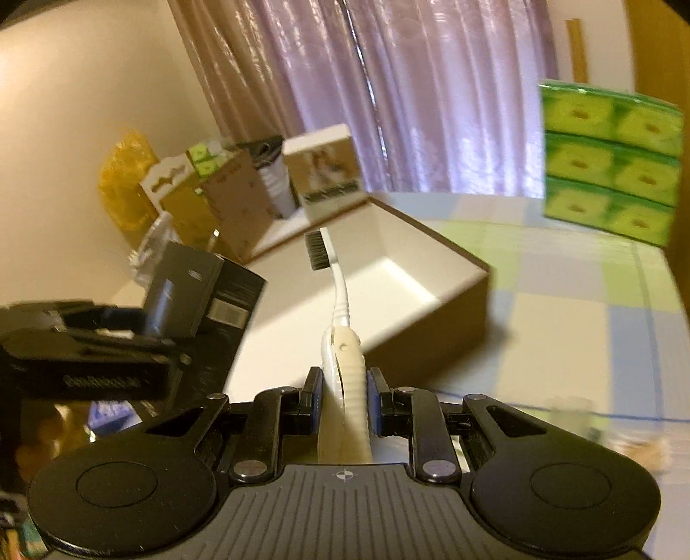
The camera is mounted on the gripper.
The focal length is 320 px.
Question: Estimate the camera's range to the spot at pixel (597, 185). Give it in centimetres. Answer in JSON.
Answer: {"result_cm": 39.9}

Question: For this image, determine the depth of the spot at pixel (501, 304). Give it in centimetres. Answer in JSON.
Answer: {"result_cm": 41.1}

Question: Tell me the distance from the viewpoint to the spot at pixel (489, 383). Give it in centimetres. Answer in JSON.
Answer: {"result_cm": 33.5}

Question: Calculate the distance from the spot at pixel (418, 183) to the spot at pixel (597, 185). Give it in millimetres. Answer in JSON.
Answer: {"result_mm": 1183}

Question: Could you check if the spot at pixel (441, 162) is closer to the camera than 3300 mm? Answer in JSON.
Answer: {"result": true}

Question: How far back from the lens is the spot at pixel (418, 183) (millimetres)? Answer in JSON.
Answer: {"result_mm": 1521}

